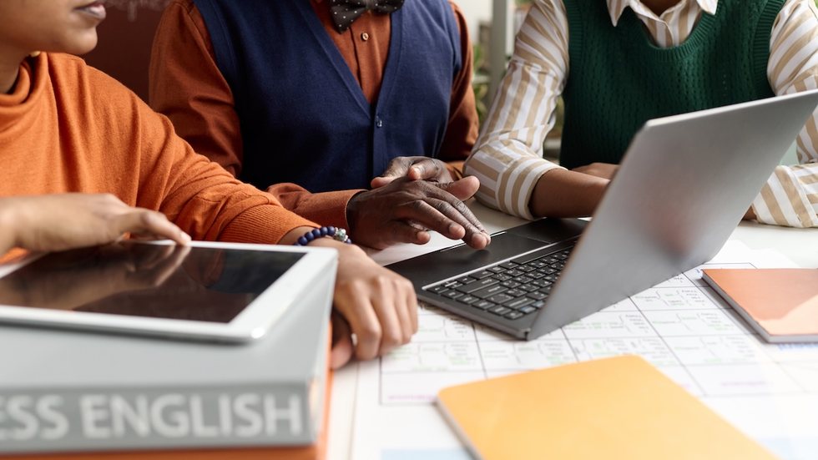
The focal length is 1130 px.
**Question:** How long is the beaded bracelet near (324, 233) at its longest point?
**Answer:** 0.07 m

**Question:** Any idea how far the laptop keyboard near (507, 285) is from the beaded bracelet near (324, 233)?
**Answer:** 0.24 m

**Question:** Depth of the beaded bracelet near (324, 233) from the viewer?
**Answer:** 1.40 m

**Question:** How far is the laptop keyboard near (507, 285) from me, looking through this camera?
**Answer:** 1.33 m

